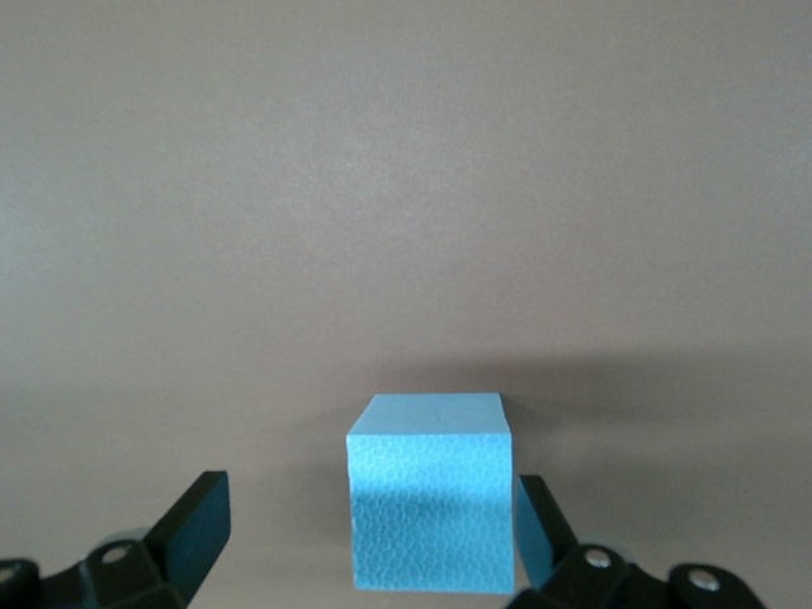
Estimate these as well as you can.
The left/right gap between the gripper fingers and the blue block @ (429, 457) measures 1.7 cm right.
